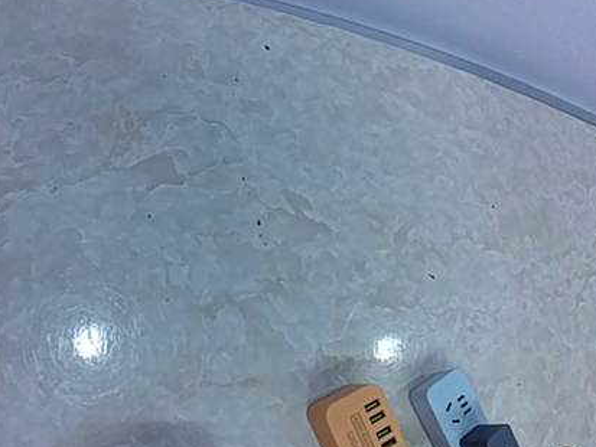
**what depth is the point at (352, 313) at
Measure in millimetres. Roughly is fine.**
Around 394 millimeters

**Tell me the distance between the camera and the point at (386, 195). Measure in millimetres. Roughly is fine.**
Around 444 millimeters

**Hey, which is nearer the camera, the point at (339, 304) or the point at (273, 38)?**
The point at (339, 304)

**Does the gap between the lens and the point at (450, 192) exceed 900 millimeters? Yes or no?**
No

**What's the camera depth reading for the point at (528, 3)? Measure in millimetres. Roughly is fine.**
Around 488 millimeters

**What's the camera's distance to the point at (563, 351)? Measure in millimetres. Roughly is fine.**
Around 474 millimeters

